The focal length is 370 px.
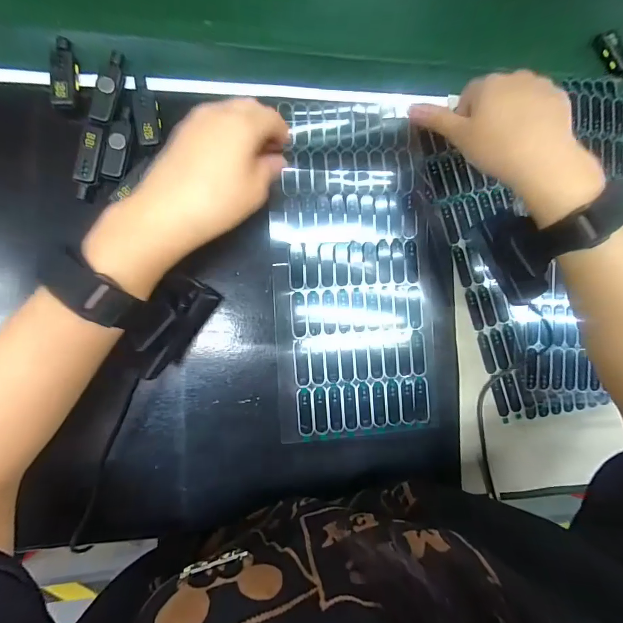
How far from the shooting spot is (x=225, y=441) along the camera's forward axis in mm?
311

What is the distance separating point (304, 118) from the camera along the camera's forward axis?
32.2cm

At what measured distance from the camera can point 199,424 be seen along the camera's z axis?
309mm

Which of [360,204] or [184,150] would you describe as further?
[360,204]

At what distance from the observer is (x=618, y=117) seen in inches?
14.69

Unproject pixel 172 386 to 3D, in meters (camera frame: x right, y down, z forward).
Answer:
(-0.114, 0.061, 0.305)

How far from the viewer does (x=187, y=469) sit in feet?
1.002

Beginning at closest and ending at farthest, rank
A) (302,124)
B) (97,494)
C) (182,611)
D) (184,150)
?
(182,611) < (184,150) < (97,494) < (302,124)

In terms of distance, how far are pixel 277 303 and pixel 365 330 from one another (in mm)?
82

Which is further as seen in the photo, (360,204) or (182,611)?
(360,204)

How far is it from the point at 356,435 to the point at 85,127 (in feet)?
1.080

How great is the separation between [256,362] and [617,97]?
43.8 centimetres

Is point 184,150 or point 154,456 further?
point 154,456

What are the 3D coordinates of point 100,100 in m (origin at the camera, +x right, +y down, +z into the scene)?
(-0.164, -0.164, 0.290)

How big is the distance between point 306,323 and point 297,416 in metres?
0.079

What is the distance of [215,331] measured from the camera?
31.1 cm

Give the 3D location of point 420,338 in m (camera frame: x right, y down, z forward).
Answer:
(0.098, 0.024, 0.338)

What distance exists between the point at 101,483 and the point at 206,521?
8.6 centimetres

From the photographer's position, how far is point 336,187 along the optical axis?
0.328m

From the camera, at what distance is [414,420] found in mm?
333

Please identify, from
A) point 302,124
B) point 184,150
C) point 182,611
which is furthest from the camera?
point 302,124

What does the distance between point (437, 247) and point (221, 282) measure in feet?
0.645

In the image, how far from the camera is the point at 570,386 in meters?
0.351
